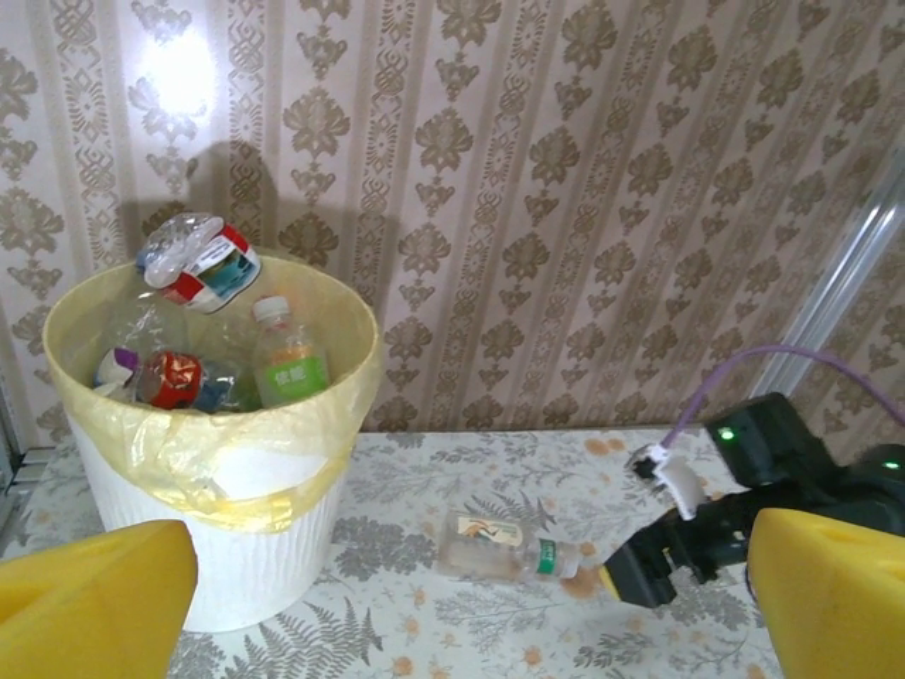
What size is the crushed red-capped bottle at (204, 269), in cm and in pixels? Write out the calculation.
True size ≈ 8.6 cm
Edge pixels: (161, 226), (232, 297)
Size in pixels = sqrt((232 - 161)^2 + (297 - 226)^2) = 100 px
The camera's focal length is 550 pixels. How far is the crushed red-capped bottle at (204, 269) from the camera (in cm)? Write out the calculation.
Depth = focal length * true size / size in pixels = 550 * 8.6 / 100 = 47.3 cm
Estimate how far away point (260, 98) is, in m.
0.553
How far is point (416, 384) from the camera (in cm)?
81.4
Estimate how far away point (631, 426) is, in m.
1.005
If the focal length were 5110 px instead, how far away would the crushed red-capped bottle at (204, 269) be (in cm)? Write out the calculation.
Depth = focal length * true size / size in pixels = 5110 * 8.6 / 100 = 439.5 cm
